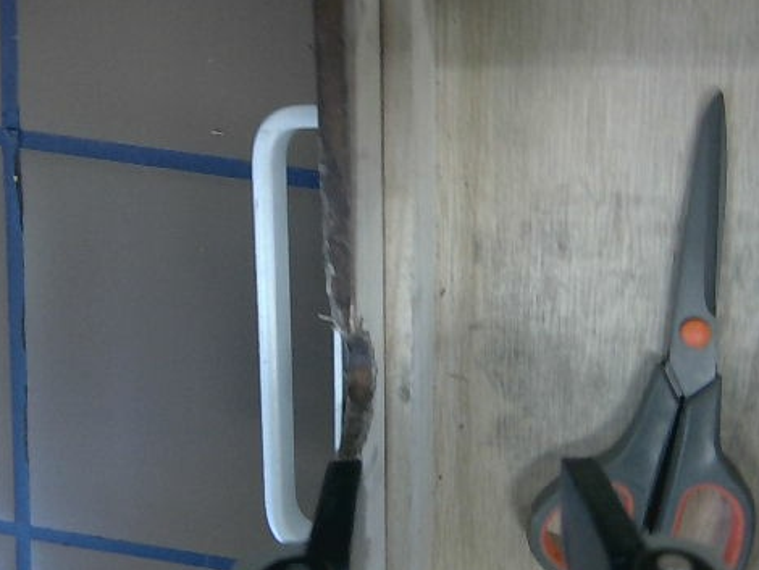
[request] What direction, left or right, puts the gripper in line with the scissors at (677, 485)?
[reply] right
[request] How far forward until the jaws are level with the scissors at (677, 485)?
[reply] approx. 10.8 centimetres
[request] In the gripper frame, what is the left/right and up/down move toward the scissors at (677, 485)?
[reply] 8.6 centimetres to the right and 4.6 centimetres down
